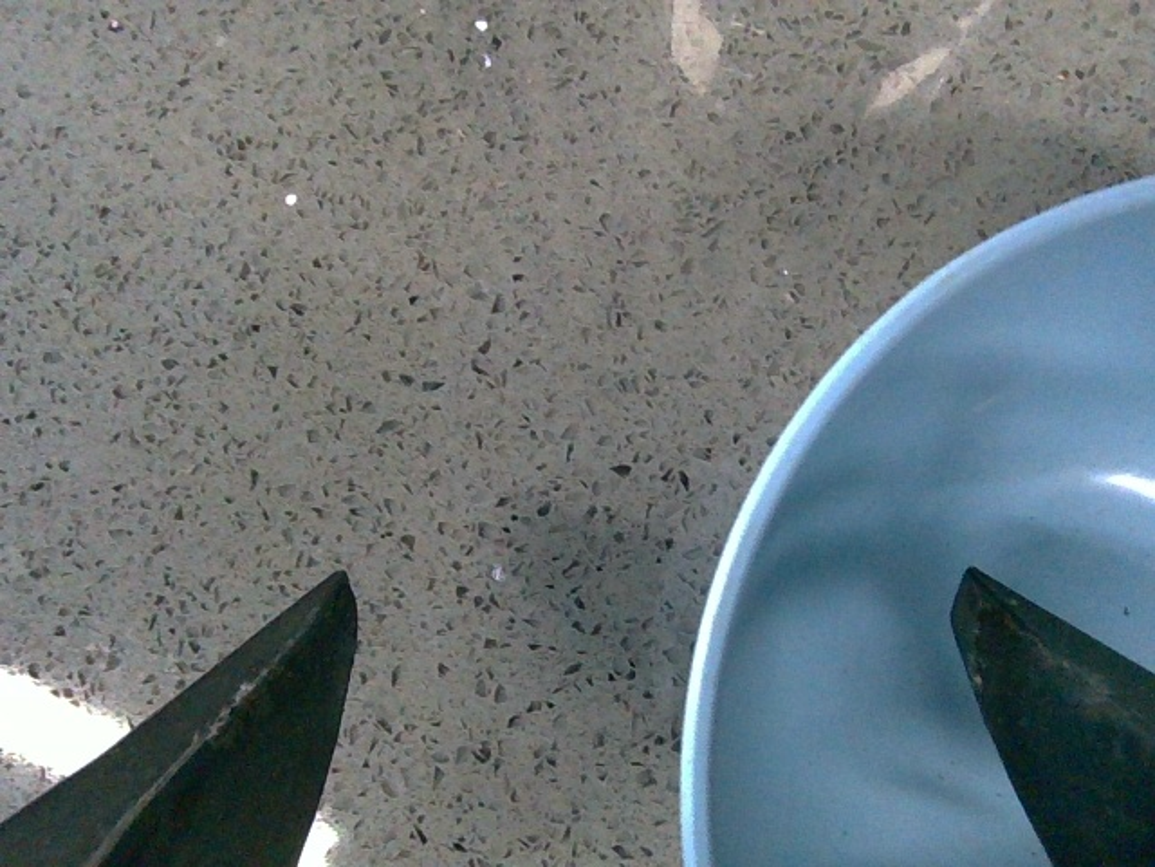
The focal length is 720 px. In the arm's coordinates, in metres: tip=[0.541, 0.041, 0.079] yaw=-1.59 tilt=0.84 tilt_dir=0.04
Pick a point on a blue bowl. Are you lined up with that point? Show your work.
Blue bowl: at (980, 432)
Spot straight below the gripper: (634, 613)
Offset right in the image ≈ 0.055 m
Offset up in the image ≈ 0.027 m
Image right, in the arm's axes = (cos(yaw), sin(yaw)) = (cos(-1.59), sin(-1.59)) = (-0.019, -1.000)
Image up, in the arm's axes = (-sin(yaw), cos(yaw)) = (1.000, -0.019)
Move = offset right × image right + offset up × image up = 0.055 × (-0.019, -1.000) + 0.027 × (1.000, -0.019) = (0.026, -0.056) m
Target = tip + move = (0.541, 0.041) + (0.026, -0.056) = (0.567, -0.015) m
Length of the move = √(0.026² + (-0.056)²) = 0.062 m
Lined up (within 0.02 m)? 0.062 ≥ 0.02, so no
